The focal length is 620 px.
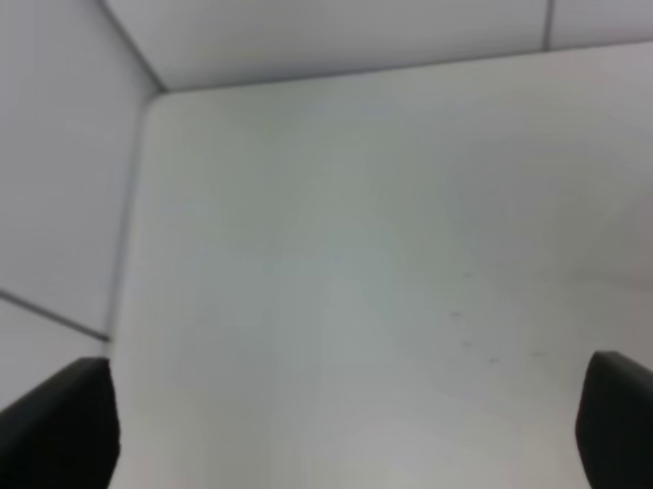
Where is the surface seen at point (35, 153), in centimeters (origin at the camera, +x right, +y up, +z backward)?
(-23.4, 7.1, -50.5)

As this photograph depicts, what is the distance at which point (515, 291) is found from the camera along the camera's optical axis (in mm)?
461

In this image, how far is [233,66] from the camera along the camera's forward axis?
636 millimetres

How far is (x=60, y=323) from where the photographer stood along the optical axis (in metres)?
0.526

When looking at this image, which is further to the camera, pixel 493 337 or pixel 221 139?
pixel 221 139

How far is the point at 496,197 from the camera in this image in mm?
506

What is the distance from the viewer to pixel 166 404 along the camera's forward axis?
1.615 feet

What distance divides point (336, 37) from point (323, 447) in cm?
37.1

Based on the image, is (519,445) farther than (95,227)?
No

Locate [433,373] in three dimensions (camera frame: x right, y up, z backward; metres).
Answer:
(0.077, -0.095, -0.448)

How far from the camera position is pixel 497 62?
58.0 centimetres

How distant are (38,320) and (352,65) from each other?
1.217 ft

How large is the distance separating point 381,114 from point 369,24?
3.21 inches

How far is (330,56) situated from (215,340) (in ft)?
0.981

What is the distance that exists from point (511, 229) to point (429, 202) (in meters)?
0.072

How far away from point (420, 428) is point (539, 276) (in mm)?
142

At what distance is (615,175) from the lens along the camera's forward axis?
48.9 cm

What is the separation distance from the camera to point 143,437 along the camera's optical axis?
485 millimetres

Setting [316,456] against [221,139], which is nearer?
[316,456]

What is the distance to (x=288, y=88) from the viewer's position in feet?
2.077

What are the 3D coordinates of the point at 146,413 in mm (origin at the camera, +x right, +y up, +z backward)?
(-141, -136, -494)
